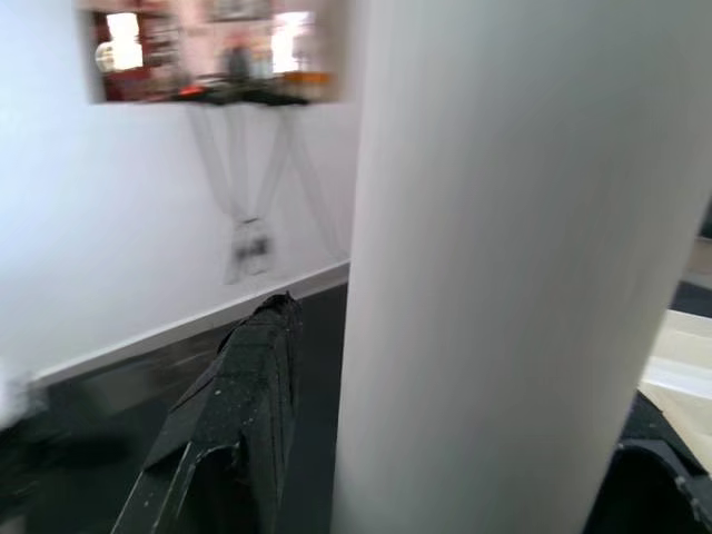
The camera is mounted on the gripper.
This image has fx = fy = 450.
what is distance of point 368,416 to the camera
a: 4 centimeters
b: 6 centimeters
-> b: 6 centimeters
Report the depth value at point 612,462.
a: 3 centimeters
b: 6 centimeters
-> b: 6 centimeters
Point 379,448 is less than 3 centimeters from camera, true?
a: No
b: Yes
-> a: No
Is the camera more than 2 centimeters away from point 616,136?
a: No
b: Yes
-> b: Yes
How far is point 244,488 from me, looking through this camera?
a: 1 centimeter
b: 3 centimeters
c: 12 centimeters
d: 6 centimeters
-> d: 6 centimeters
Along the viewing direction, how far away is point 349,393?
a: 6 centimeters
b: 12 centimeters
-> a: 6 centimeters
What distance separates point 368,416 from point 257,382? A rough figure will do.
-> 2 centimeters
What's the depth of point 257,382 in this frame?
a: 15 centimeters
b: 31 centimeters
c: 7 centimeters
d: 3 centimeters
-> c: 7 centimeters
